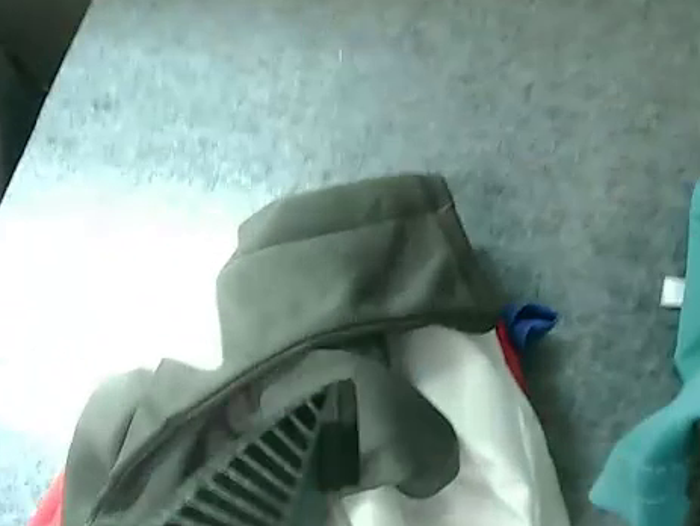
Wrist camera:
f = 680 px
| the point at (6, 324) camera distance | 17.1 inches |
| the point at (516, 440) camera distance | 10.3 inches |
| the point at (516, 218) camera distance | 14.1 inches |
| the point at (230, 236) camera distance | 16.0 inches |
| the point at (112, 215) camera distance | 17.2 inches |
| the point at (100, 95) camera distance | 18.5 inches |
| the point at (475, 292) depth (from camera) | 11.0 inches |
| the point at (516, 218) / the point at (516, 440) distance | 5.3 inches |
